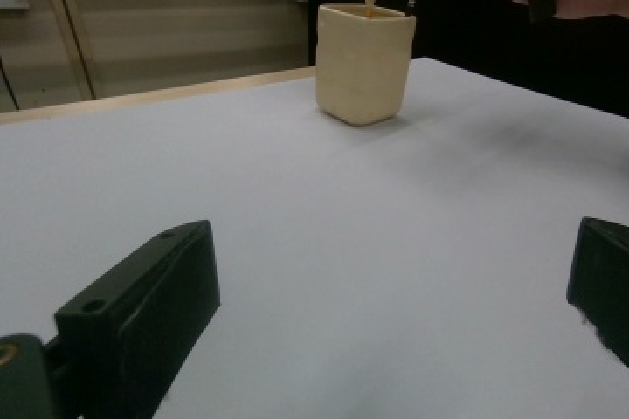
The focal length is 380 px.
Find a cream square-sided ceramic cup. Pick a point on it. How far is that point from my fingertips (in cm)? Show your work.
Where the fingertips would meet: pixel (387, 234), depth: about 11.4 cm
Cream square-sided ceramic cup: pixel (364, 48), depth: about 36.3 cm
Forward = object depth - fingertip depth = 36.3 - 11.4 = 24.9 cm
Right of the fingertips: about -0.1 cm
Down from the fingertips: about -16.3 cm
Total distance = sqrt(forward^2 + right^2 + down^2) = sqrt(24.9^2 + (-0.1)^2 + (-16.3)^2) = 29.8 cm
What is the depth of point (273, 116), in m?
0.417
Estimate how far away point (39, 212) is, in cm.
24.7
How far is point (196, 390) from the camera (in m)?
0.163
